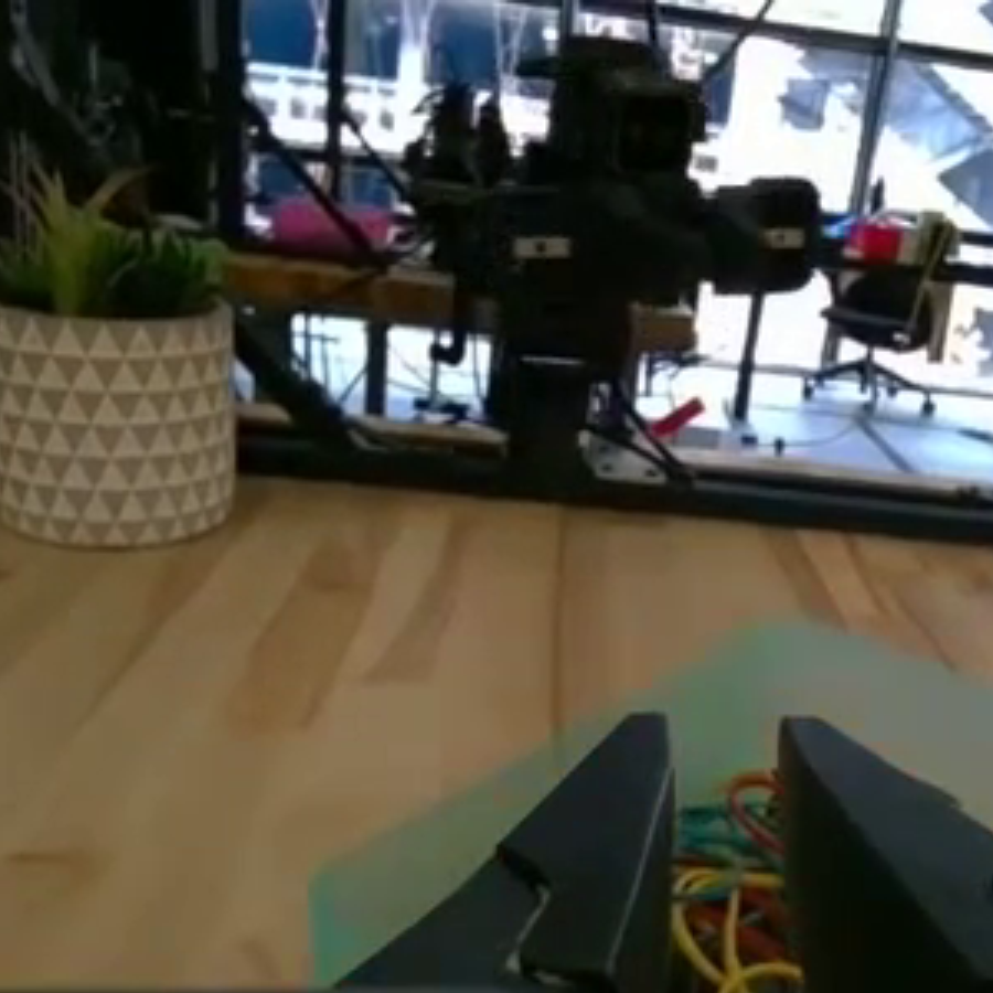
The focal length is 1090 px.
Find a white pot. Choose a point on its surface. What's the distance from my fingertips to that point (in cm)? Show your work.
Where the fingertips would meet: pixel (750, 773), depth: about 10.9 cm
White pot: pixel (104, 395), depth: about 55.1 cm
Ahead = object depth - fingertip depth = 55.1 - 10.9 = 44.2 cm
Right of the fingertips: about -28.8 cm
Down from the fingertips: about -11.7 cm
Distance = sqrt(ahead^2 + right^2 + down^2) = sqrt(44.2^2 + (-28.8)^2 + (-11.7)^2) = 54.0 cm
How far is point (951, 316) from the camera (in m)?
4.351
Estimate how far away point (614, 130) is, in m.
0.573
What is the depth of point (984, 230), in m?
4.518
